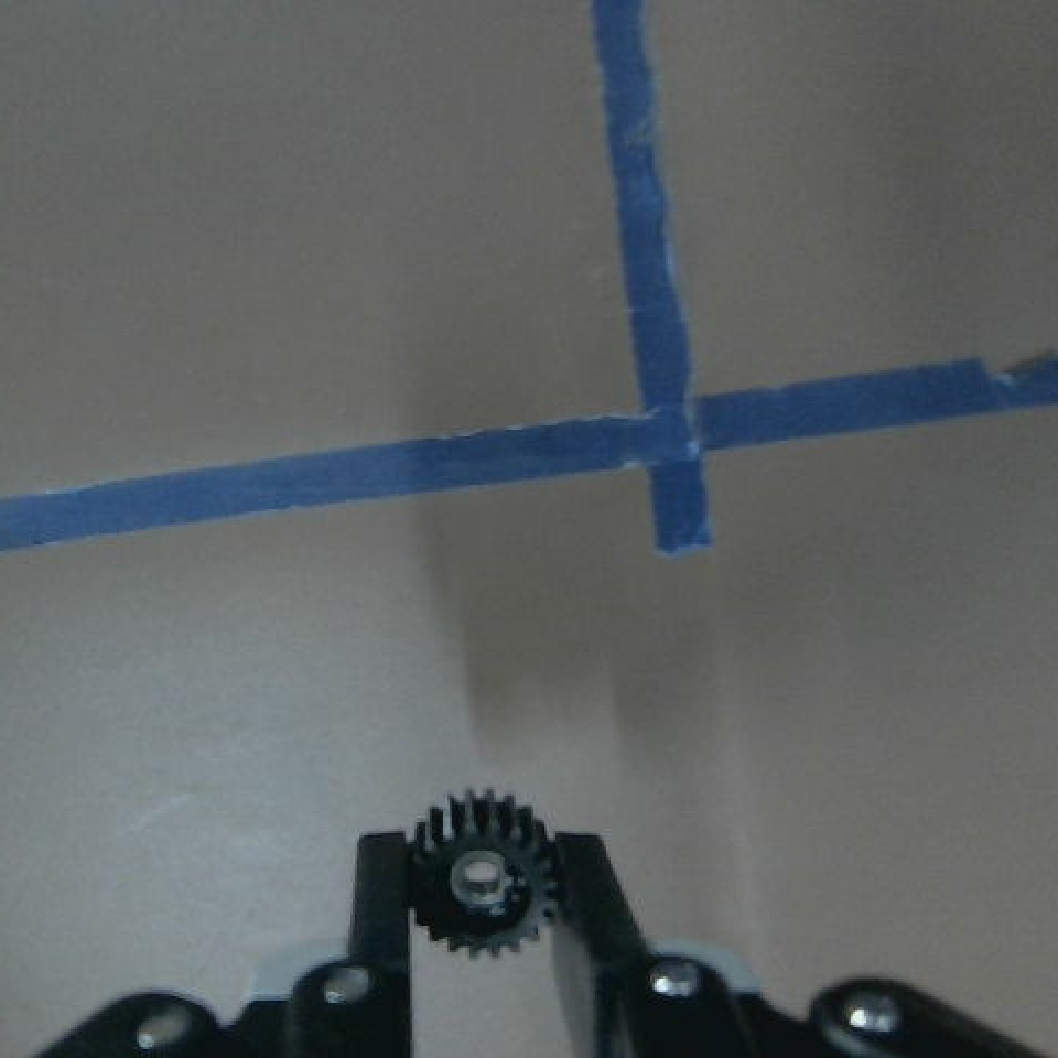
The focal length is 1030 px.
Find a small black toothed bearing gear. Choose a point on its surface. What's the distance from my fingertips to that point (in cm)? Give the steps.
Where the fingertips would meet: pixel (478, 898), depth ≈ 16.0 cm
Small black toothed bearing gear: pixel (483, 882), depth ≈ 15.0 cm
Ahead = object depth - fingertip depth = 15.0 - 16.0 = -1.0 cm
Right of the fingertips ≈ 0.0 cm
Down from the fingertips ≈ -0.6 cm
Distance = √(ahead² + right² + down²) = √((-1.0)² + 0.0² + (-0.6)²) = 1.2 cm
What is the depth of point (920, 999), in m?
0.107
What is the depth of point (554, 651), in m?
0.192
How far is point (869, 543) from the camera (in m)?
0.184
